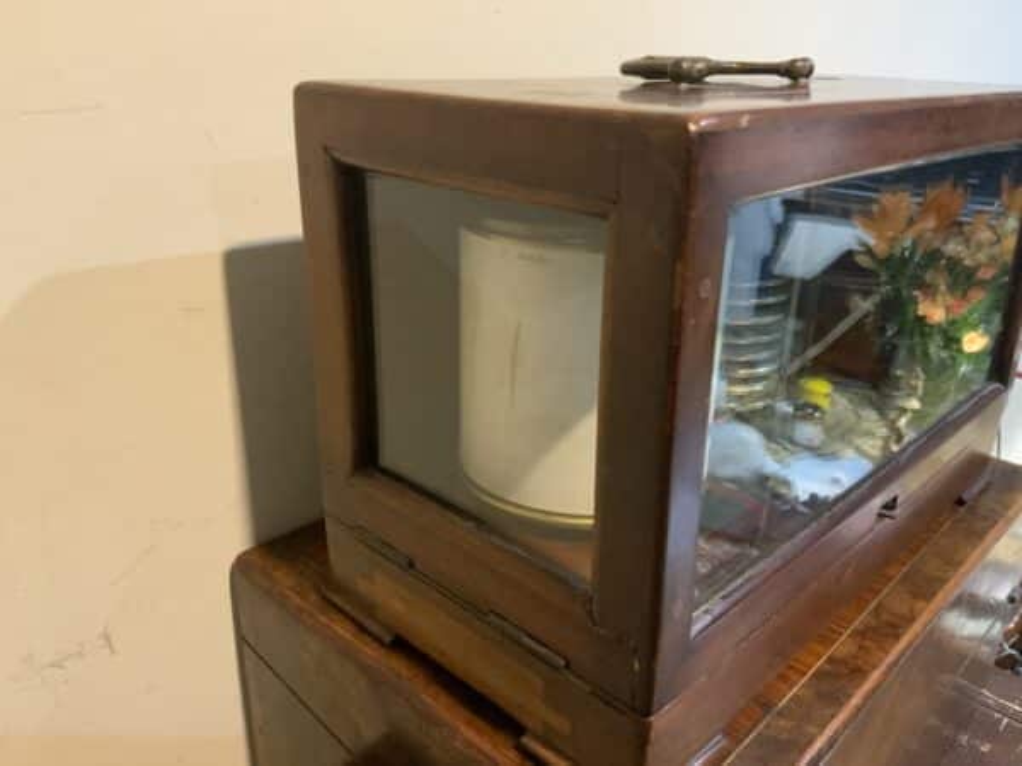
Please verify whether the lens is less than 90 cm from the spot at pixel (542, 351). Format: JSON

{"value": true}

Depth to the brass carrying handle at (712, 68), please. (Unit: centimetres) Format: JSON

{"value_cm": 47.9}

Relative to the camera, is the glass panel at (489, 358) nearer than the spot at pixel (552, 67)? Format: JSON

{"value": true}

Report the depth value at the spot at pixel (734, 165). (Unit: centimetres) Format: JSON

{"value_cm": 39.4}

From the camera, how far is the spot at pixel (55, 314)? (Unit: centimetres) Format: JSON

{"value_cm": 51.2}

